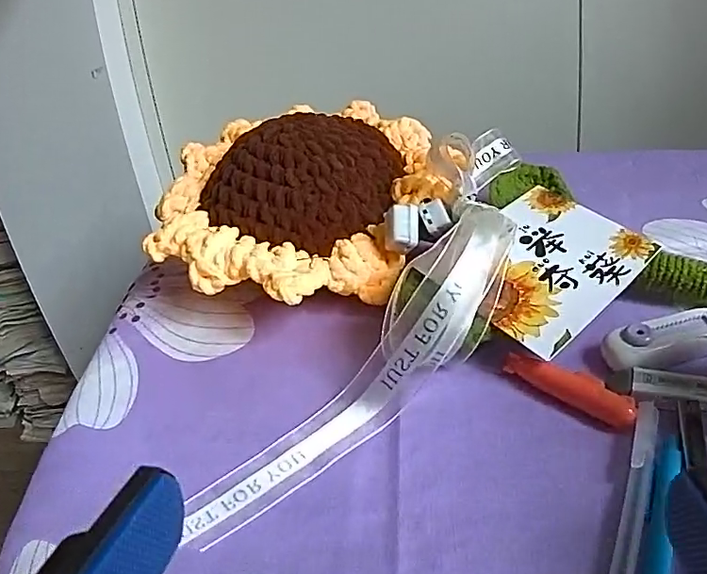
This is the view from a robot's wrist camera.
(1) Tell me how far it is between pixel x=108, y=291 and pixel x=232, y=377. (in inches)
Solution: Roughly 20.9 inches.
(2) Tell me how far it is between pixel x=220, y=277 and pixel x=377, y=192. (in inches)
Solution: Roughly 4.1 inches.
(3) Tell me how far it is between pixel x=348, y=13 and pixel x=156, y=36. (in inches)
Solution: Roughly 9.1 inches.
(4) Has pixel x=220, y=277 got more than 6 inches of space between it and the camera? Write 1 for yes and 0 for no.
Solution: 1
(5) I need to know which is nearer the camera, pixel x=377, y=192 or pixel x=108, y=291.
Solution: Looks like pixel x=377, y=192.
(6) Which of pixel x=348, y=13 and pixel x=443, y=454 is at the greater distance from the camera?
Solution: Pixel x=348, y=13 is the more distant one.
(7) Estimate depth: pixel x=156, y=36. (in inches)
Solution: About 24.3 inches.
